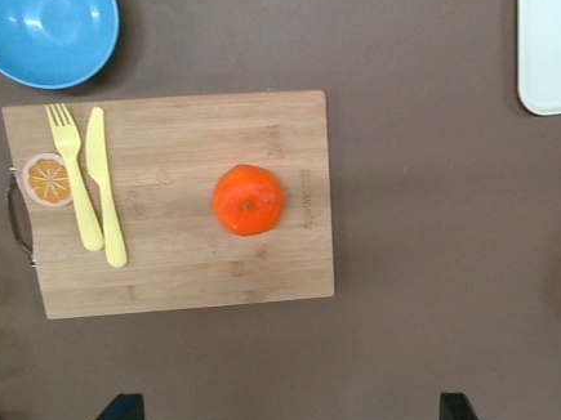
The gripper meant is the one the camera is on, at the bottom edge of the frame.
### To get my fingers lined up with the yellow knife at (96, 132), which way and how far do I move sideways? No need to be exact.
Left by 9 in.

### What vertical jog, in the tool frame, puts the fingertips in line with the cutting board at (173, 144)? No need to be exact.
Up by 4 in.

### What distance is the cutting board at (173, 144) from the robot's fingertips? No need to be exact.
16 in.

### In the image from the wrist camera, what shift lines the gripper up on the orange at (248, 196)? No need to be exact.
Left by 3 in and up by 2 in.

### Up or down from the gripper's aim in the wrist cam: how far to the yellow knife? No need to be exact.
Up by 5 in.

